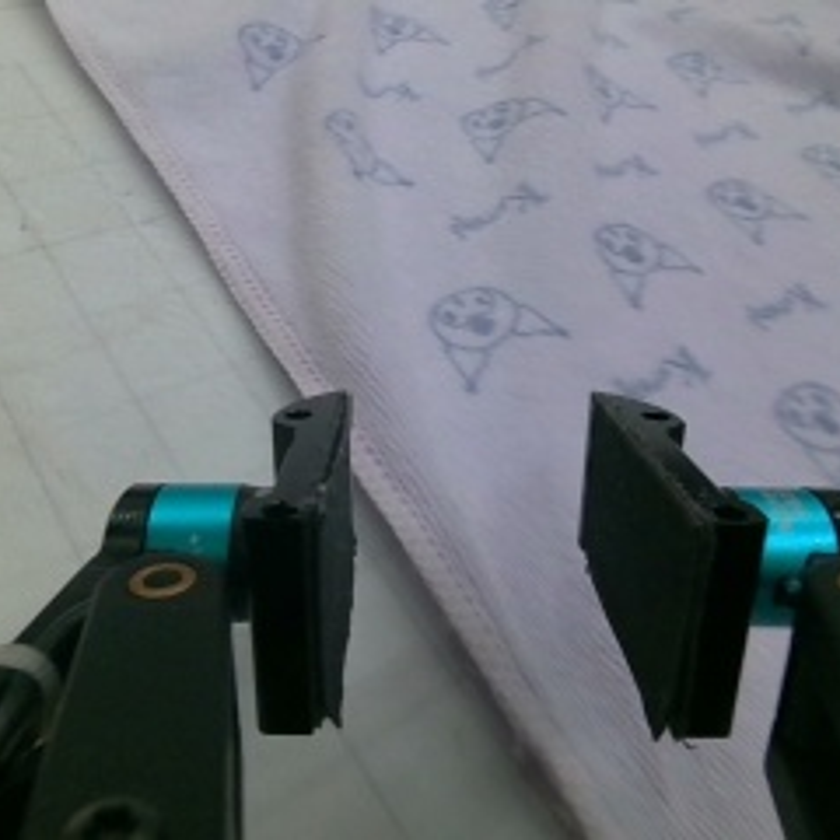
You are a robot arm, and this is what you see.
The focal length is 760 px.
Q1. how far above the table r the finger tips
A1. 2.3 centimeters

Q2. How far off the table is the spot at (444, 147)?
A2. 0.0 centimeters

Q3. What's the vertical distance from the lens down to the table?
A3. 11.3 centimeters

